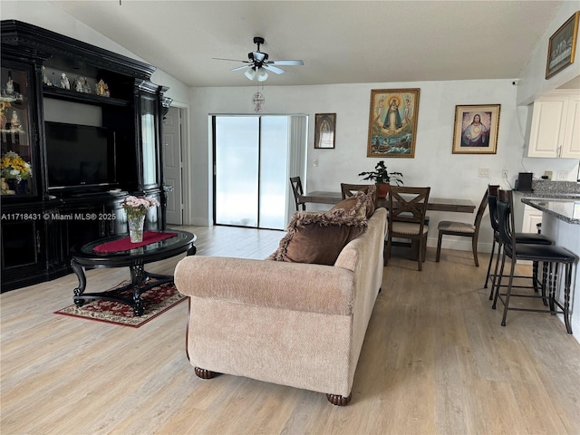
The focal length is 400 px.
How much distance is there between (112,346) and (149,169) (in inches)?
125

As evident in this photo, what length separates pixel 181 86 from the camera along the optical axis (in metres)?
6.57

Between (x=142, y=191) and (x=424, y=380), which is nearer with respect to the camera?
(x=424, y=380)

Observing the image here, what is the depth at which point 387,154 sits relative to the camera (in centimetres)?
587

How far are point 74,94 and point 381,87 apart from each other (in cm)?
401

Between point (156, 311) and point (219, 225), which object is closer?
point (156, 311)

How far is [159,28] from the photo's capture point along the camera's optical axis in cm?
465

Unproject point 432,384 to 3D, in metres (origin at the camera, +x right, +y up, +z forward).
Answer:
(0.80, -0.94, 2.22)

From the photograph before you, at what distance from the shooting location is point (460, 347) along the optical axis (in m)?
2.68

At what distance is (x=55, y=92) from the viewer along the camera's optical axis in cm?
411

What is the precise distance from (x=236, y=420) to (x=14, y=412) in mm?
1097

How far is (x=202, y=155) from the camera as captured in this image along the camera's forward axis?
691cm

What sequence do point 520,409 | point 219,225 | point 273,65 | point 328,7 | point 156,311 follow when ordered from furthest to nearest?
point 219,225 > point 273,65 > point 328,7 > point 156,311 > point 520,409

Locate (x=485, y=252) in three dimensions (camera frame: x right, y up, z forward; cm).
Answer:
(275, -49, 557)

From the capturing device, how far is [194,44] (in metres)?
5.02

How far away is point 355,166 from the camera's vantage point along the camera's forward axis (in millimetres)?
6078

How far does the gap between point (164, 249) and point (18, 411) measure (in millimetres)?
1443

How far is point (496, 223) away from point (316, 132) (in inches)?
131

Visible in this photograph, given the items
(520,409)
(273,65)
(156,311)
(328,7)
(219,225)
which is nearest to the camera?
(520,409)

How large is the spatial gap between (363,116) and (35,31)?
4156 mm

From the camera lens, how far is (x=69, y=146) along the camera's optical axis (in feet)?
14.5

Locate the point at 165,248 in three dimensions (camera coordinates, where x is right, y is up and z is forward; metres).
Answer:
(-1.00, -0.25, 3.19)

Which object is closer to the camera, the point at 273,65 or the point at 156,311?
the point at 156,311
